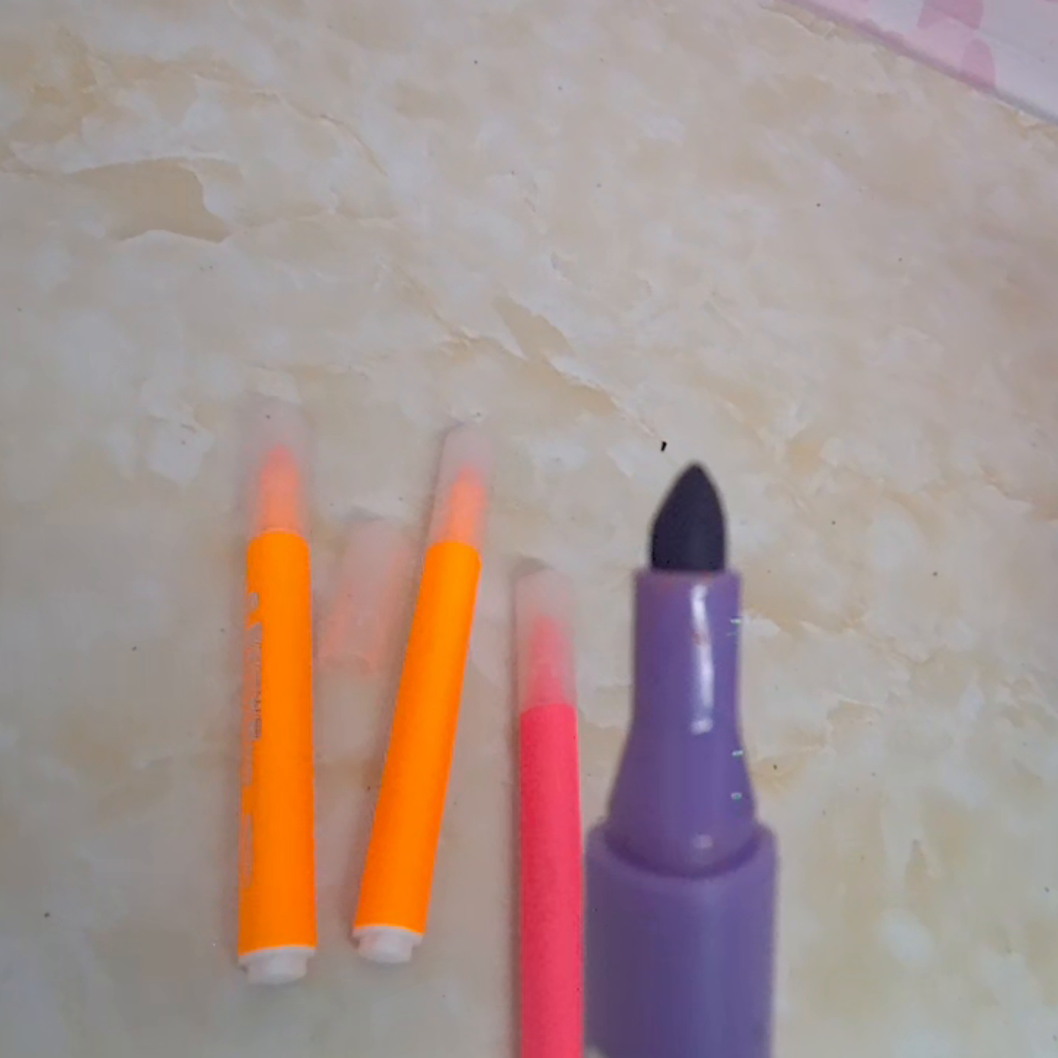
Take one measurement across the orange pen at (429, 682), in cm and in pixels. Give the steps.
Real size: about 14.1 cm
Edges: (383, 963), (472, 429)
Size in pixels = sqrt((472 - 383)^2 + (963 - 429)^2) = 541 px
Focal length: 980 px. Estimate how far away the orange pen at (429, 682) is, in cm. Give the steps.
Depth = focal length * real size / size in pixels = 980 * 14.1 / 541 = 25.5 cm
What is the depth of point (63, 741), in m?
0.218
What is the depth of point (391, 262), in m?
0.307
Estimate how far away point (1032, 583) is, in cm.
35.5
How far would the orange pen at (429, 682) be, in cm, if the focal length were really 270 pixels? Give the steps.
Depth = focal length * real size / size in pixels = 270 * 14.1 / 541 = 7.0 cm
